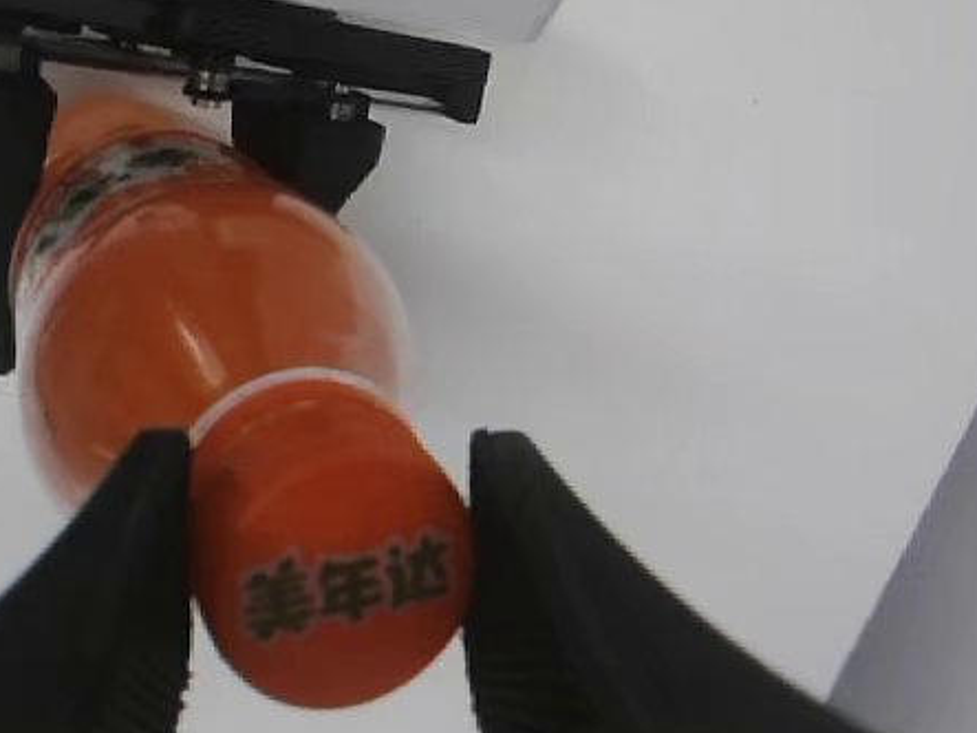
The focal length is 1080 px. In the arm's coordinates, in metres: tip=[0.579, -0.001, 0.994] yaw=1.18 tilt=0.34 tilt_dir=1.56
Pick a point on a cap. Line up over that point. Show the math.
Cap: at (329, 566)
Going straight down, the gripper lands at: (334, 519)
Error right in the picture: about -0.005 m
Error up in the picture: about 0.002 m
Picture right, in the arm's axes = (cos(yaw), sin(yaw)) = (cos(1.18), sin(1.18)) = (0.381, 0.925)
Picture up, in the arm's axes = (-sin(yaw), cos(yaw)) = (-0.925, 0.381)
Move = error right * picture right + error up * picture up = -0.005 * (0.381, 0.925) + 0.002 * (-0.925, 0.381) = (-0.004, -0.004) m
Goal = tip + move = (0.579, -0.001) + (-0.004, -0.004) = (0.575, -0.005) m
Length of the move = sqrt((-0.004)^2 + (-0.004)^2) = 0.006 m
Lined up to begin with (within 0.02 m)? 0.006 < 0.02, so yes
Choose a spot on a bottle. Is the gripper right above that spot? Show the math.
Bottle: at (188, 292)
Going straight down, the gripper lands at: (334, 519)
Error right in the picture: about -0.008 m
Error up in the picture: about 0.017 m
Picture right, in the arm's axes = (cos(yaw), sin(yaw)) = (cos(1.18), sin(1.18)) = (0.381, 0.925)
Picture up, in the arm's axes = (-sin(yaw), cos(yaw)) = (-0.925, 0.381)
Move = error right * picture right + error up * picture up = -0.008 * (0.381, 0.925) + 0.017 * (-0.925, 0.381) = (-0.019, -0.001) m
Goal = tip + move = (0.579, -0.001) + (-0.019, -0.001) = (0.560, -0.002) m
Length of the move = sqrt((-0.019)^2 + (-0.001)^2) = 0.019 m
Lined up (within 0.02 m)? 0.019 < 0.02, so yes
